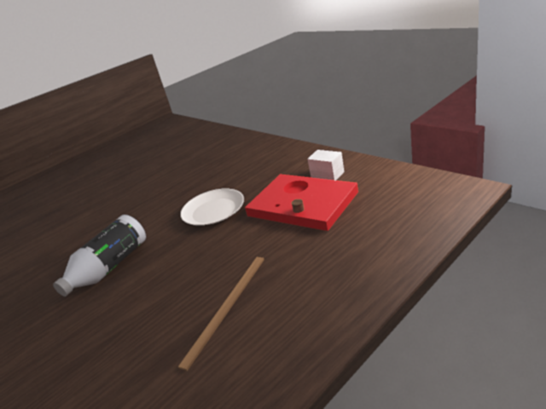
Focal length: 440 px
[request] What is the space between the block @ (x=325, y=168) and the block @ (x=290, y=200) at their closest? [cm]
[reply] 2.9 cm
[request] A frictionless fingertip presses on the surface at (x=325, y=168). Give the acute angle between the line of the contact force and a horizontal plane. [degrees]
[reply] 0 deg
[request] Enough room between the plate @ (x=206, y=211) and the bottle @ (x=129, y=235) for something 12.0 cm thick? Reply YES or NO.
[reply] NO
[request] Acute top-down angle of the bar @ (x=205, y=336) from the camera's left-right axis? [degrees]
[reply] 64 deg
